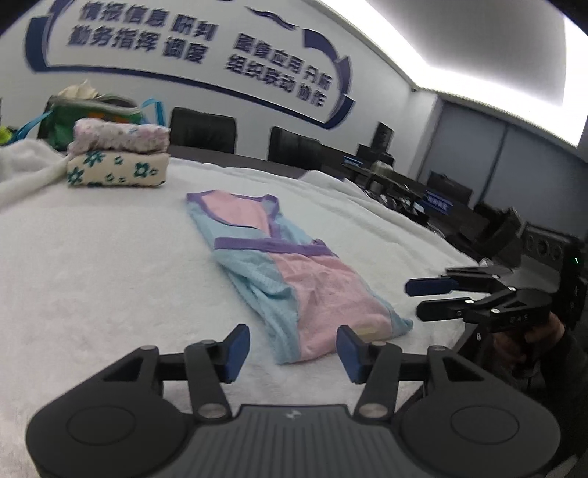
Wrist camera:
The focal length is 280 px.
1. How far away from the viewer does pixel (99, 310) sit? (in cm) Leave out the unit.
15.5
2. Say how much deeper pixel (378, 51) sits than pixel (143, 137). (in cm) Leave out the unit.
252.5
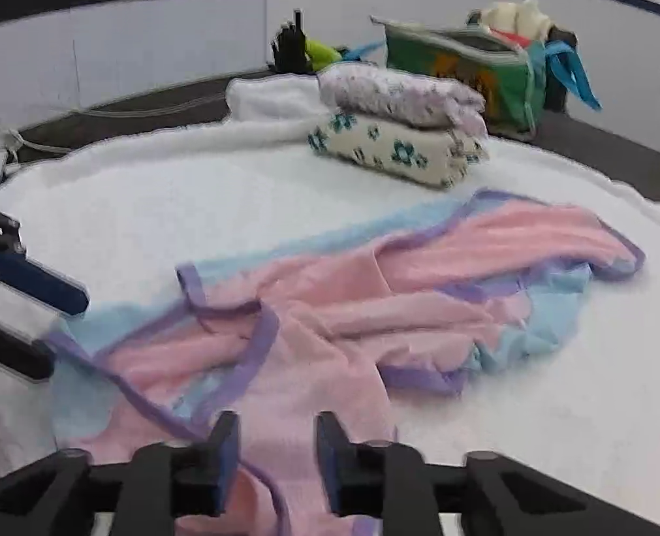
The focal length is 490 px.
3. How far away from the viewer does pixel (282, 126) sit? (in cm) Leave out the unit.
59.2
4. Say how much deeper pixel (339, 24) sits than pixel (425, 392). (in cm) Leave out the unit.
257.7
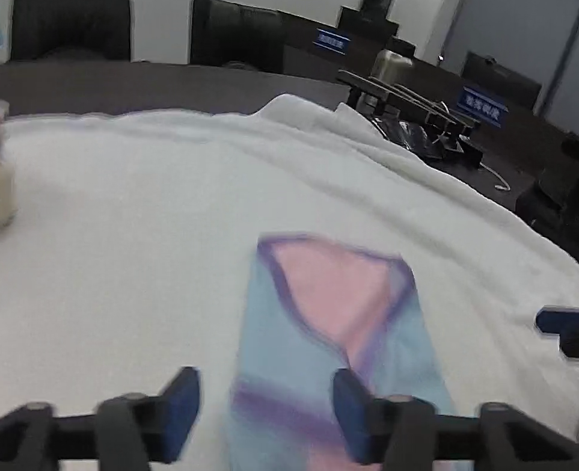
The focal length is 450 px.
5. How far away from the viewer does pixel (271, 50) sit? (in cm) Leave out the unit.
187.7
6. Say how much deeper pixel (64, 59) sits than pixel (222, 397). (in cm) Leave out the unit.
112.0
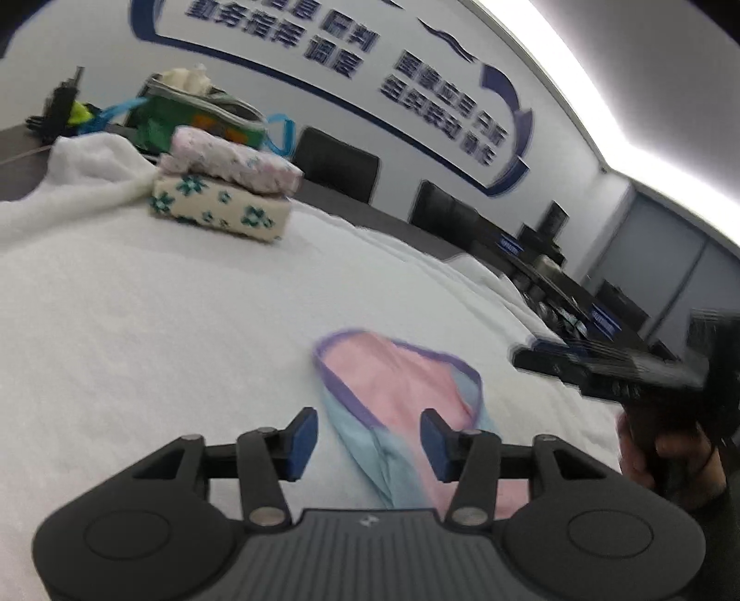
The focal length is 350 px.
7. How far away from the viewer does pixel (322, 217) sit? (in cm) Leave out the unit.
65.0
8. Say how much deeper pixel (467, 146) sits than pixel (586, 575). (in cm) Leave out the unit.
277.7
